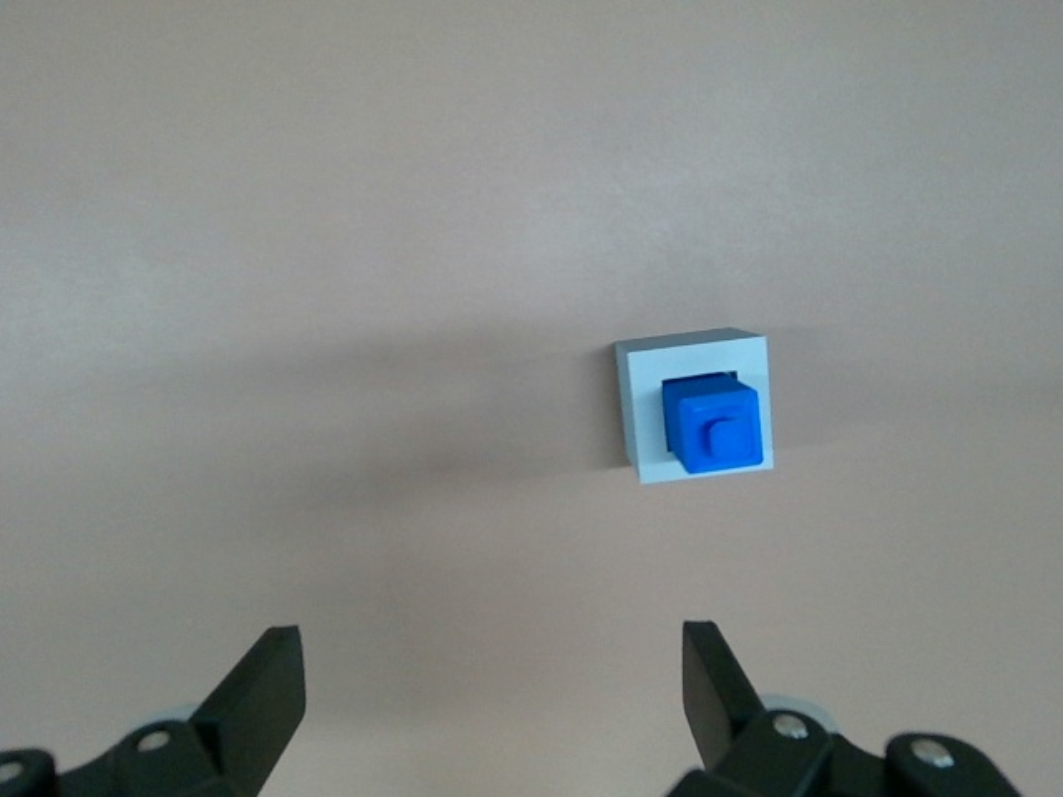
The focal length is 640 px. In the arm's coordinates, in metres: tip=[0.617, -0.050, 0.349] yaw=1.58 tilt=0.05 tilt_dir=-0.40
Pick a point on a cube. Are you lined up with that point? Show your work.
Cube: pixel (638, 417)
Spot straight below the gripper: (537, 388)
Error right in the picture ≈ 0.069 m
Error up in the picture ≈ -0.009 m
Picture right, in the arm's axes = (cos(yaw), sin(yaw)) = (cos(1.58), sin(1.58)) = (-0.009, 1.000)
Picture up, in the arm's axes = (-sin(yaw), cos(yaw)) = (-1.000, -0.009)
Move = error right × picture right + error up × picture up = 0.069 × (-0.009, 1.000) + (-0.009) × (-1.000, -0.009) = (0.008, 0.069) m
Goal = tip + move = (0.617, -0.050) + (0.008, 0.069) = (0.625, 0.019) m
Length of the move = √(0.008² + 0.069²) = 0.069 m
Lined up (within 0.02 m)? 0.069 ≥ 0.02, so no
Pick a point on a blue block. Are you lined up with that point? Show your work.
Blue block: pixel (715, 427)
Spot straight below the gripper: (537, 388)
Error right in the picture ≈ 0.104 m
Error up in the picture ≈ -0.001 m
Picture right, in the arm's axes = (cos(yaw), sin(yaw)) = (cos(1.58), sin(1.58)) = (-0.009, 1.000)
Picture up, in the arm's axes = (-sin(yaw), cos(yaw)) = (-1.000, -0.009)
Move = error right × picture right + error up × picture up = 0.104 × (-0.009, 1.000) + (-0.001) × (-1.000, -0.009) = (0.000, 0.104) m
Goal = tip + move = (0.617, -0.050) + (0.000, 0.104) = (0.617, 0.054) m
Length of the move = √(0.000² + 0.104²) = 0.104 m
Lined up (within 0.02 m)? 0.104 ≥ 0.02, so no
